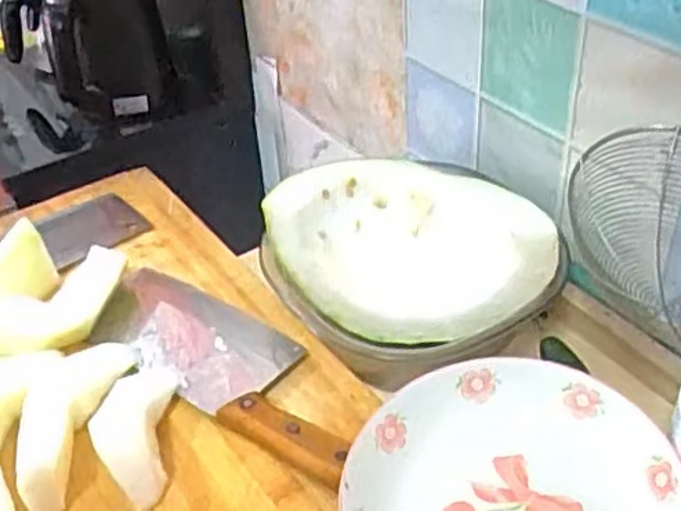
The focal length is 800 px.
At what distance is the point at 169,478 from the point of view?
1.742 ft

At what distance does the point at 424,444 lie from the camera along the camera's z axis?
51.4cm

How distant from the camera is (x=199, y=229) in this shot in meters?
0.739

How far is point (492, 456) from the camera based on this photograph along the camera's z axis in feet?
1.672

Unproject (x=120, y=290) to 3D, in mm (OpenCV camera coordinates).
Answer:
(-179, 29, 661)

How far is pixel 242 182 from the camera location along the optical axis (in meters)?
1.009

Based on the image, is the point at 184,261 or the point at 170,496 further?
the point at 184,261

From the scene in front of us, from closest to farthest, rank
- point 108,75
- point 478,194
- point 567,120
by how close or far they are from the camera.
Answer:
1. point 567,120
2. point 478,194
3. point 108,75

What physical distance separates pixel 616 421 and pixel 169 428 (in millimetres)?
299

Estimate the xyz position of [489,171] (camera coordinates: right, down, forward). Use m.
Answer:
(0.126, -0.070, 0.674)

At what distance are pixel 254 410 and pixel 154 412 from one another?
68 millimetres

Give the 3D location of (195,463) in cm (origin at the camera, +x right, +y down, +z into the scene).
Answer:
(-9.7, 13.9, 54.2)

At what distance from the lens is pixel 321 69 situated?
87.4 centimetres

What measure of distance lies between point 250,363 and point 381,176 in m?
0.183

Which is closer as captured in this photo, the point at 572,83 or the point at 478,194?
the point at 572,83

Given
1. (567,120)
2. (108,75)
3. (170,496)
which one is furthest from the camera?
(108,75)

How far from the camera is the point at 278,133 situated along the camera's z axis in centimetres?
95.1

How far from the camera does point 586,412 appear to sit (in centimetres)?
51.2

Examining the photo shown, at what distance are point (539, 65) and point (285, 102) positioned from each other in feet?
1.325

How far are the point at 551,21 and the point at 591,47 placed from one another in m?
0.038

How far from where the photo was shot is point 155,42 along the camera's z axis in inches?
36.19

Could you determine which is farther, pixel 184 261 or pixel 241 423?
pixel 184 261

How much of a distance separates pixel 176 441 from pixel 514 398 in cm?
23.0
